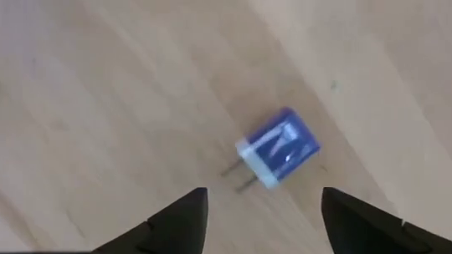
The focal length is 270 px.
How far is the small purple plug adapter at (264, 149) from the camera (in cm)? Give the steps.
True span ≈ 2.9 cm
Endpoints: (252, 135), (285, 175)
Span in the image = sqrt((285 - 252)^2 + (175 - 135)^2) = 52 px
Depth = focal length * true span / span in the image = 270 * 2.9 / 52 = 15.1 cm
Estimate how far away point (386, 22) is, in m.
0.160
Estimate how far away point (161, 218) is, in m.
0.076
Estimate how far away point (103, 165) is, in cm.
16.6
